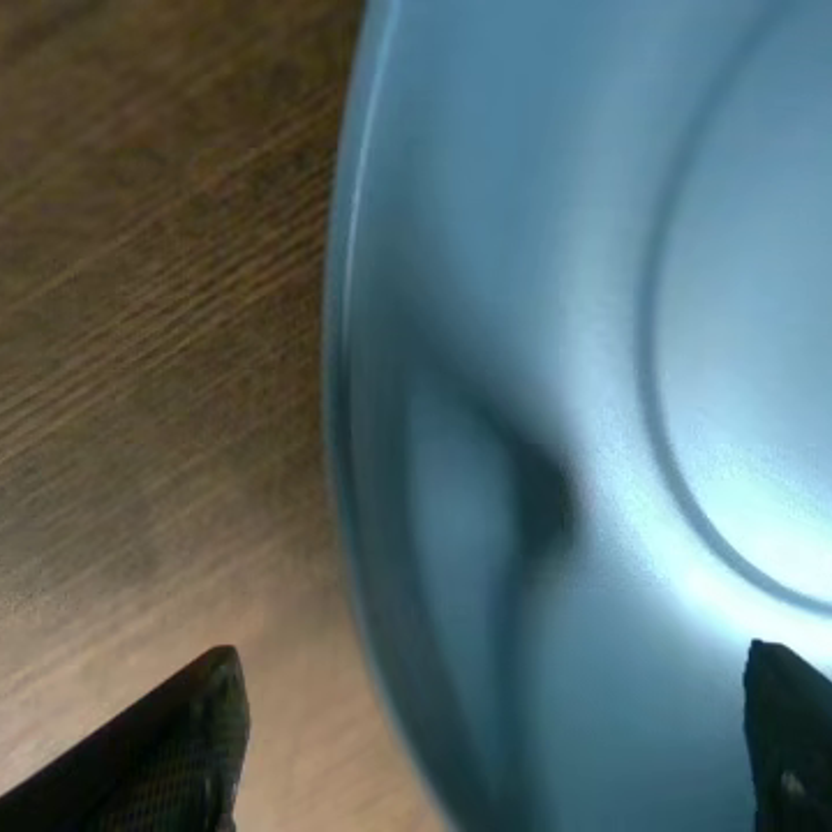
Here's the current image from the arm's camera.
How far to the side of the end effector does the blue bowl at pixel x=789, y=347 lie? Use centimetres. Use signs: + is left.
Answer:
-4.7
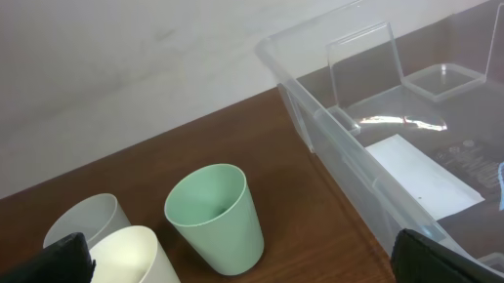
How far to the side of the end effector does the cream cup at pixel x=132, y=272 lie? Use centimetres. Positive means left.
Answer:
10.2
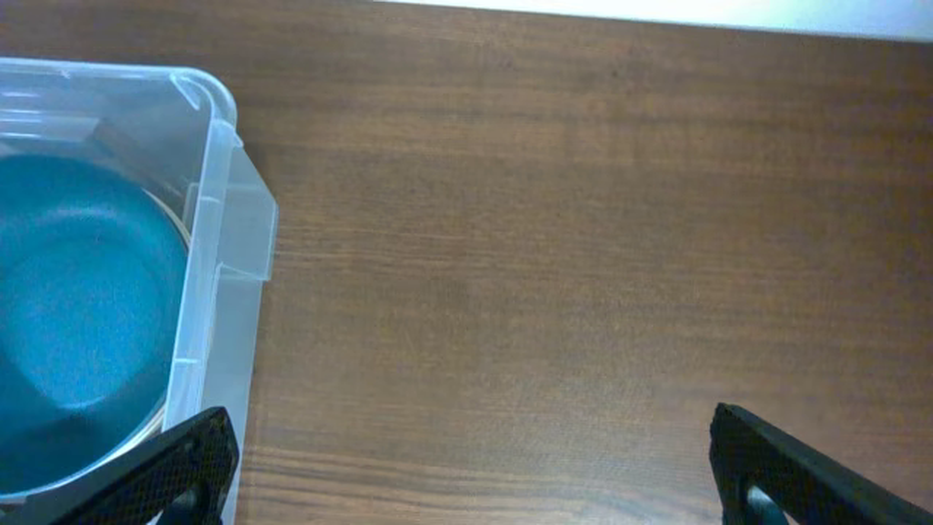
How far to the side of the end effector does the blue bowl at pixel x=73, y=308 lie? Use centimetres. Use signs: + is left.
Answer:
27.5
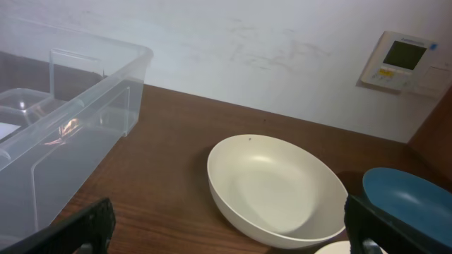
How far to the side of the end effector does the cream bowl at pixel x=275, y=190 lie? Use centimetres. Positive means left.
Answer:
-8.0
